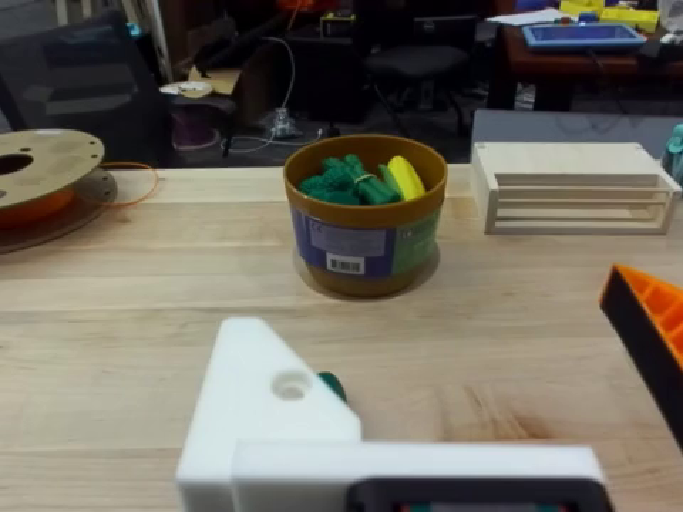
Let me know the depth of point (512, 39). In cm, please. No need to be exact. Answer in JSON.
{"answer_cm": 155}
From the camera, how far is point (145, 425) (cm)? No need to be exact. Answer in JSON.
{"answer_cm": 35}
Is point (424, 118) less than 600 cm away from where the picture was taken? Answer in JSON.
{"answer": true}
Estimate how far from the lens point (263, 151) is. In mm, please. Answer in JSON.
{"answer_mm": 2790}
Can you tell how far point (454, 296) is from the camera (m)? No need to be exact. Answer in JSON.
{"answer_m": 0.45}
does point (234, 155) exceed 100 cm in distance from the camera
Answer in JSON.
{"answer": true}
